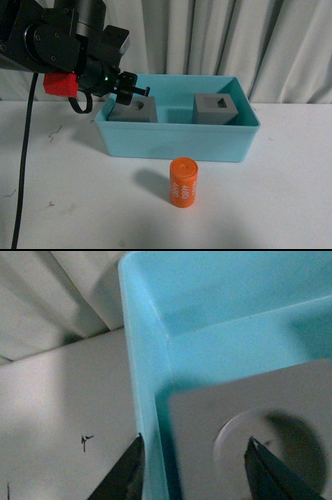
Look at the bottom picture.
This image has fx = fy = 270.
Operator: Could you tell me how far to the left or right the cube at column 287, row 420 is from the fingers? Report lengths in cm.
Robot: right: 5.5
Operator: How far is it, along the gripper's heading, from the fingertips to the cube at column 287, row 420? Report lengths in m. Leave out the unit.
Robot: 0.034
